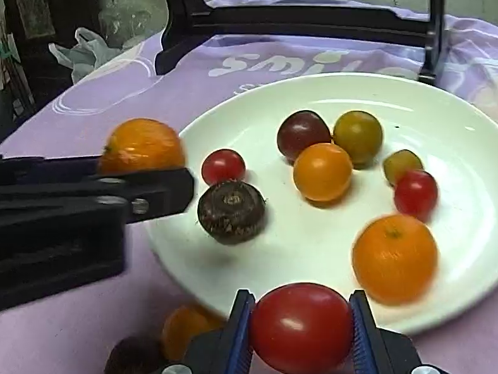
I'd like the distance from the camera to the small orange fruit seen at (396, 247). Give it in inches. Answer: 7.2 inches.
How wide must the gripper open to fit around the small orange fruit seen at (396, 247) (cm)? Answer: 4.3 centimeters.
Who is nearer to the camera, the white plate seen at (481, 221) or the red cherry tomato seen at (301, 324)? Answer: The red cherry tomato.
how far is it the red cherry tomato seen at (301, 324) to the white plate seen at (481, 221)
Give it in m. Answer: 0.173 meters.
